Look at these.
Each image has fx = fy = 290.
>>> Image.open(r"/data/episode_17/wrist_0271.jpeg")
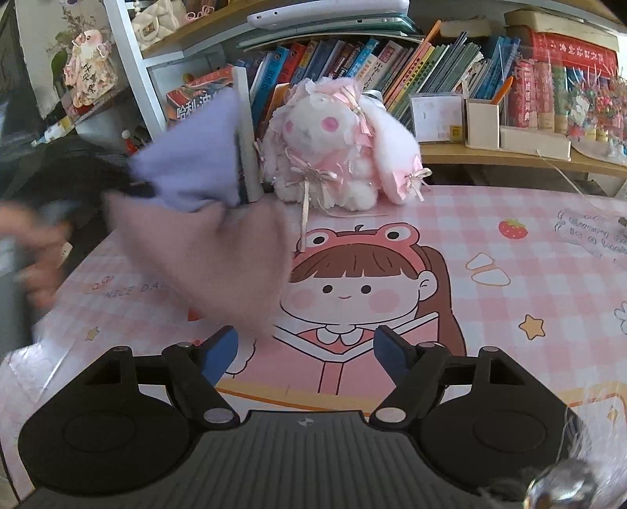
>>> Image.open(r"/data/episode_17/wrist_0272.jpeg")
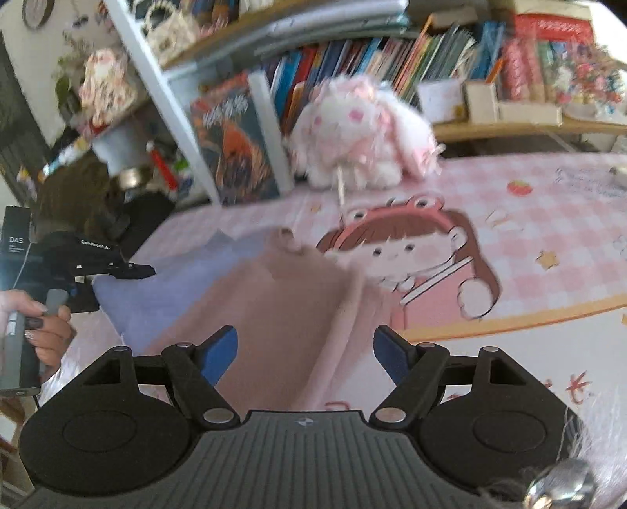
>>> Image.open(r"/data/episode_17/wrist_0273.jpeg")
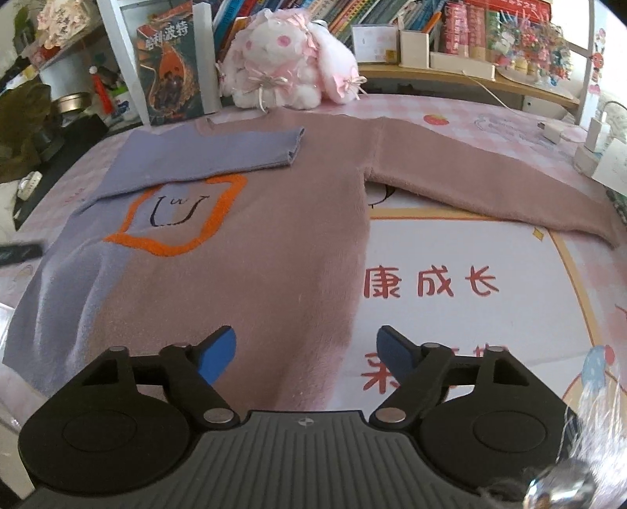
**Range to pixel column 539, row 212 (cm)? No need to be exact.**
21 cm

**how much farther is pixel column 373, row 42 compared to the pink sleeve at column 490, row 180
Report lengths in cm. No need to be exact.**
17 cm

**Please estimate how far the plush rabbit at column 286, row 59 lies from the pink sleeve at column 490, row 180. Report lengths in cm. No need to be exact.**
32 cm

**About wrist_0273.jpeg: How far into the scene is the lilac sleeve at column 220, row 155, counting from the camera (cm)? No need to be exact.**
33 cm

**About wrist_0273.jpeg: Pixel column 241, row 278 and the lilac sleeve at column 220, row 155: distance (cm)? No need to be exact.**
20 cm

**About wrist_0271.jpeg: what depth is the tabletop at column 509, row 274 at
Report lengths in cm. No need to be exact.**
23 cm

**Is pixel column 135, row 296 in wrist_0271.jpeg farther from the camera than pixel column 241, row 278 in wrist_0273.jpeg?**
yep

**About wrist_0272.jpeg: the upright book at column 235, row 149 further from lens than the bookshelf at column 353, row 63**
yep

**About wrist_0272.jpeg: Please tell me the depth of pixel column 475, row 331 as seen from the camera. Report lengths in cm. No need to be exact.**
22 cm

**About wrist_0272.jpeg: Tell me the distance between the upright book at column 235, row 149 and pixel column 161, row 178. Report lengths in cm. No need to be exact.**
38 cm

